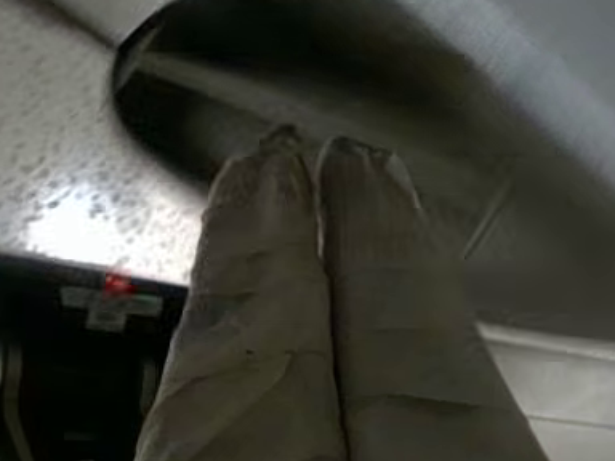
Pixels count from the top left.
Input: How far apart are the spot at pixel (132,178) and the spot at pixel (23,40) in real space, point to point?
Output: 2.6 in
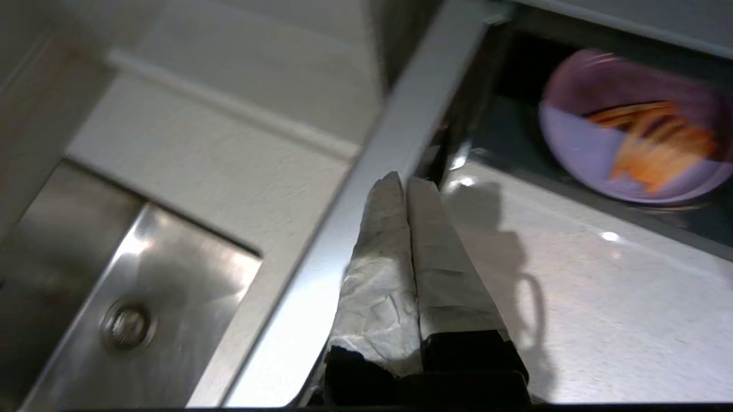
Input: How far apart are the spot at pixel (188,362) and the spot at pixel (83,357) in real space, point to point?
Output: 7.4 in
